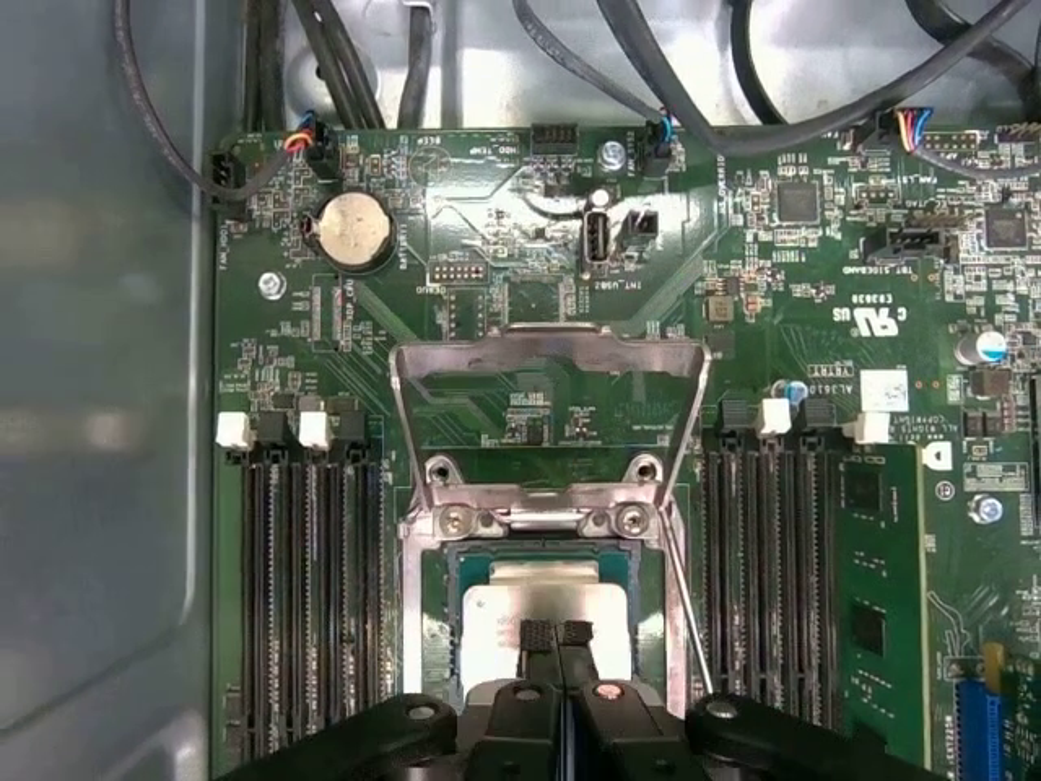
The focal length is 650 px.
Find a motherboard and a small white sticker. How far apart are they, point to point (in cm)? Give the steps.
Motherboard: pixel (602, 288), depth ≈ 17.8 cm
Small white sticker: pixel (884, 386), depth ≈ 17.6 cm
Offset in the image plane ≈ 8.2 cm
Depth offset = 17.8 - 17.6 = 0.2 cm
Total distance = sqrt(offset in the image plane^2 + depth offset^2) = sqrt(8.2^2 + 0.2^2) = 8.2 cm
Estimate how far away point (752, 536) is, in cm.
17.2
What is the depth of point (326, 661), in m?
0.172
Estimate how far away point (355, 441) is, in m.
0.169
